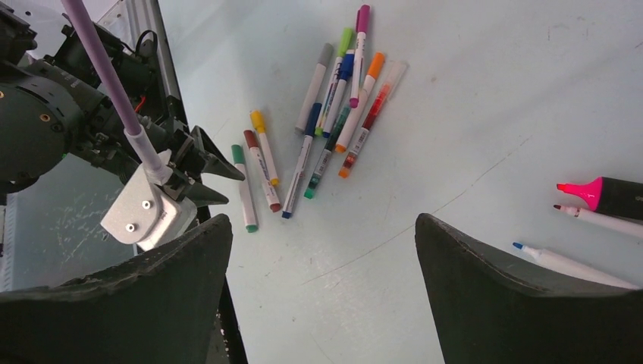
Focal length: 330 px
1. How much farther forward along the gripper's axis is the uncapped black highlighter at 610,196 than the fingertips?
(1) 2.2 cm (2) 3.7 cm (3) 6.3 cm (4) 10.5 cm
3
2. how much do we shift the wrist sideways to center the fingers on the uncapped black highlighter at 610,196
(1) 21.3 cm left (2) 21.3 cm right
2
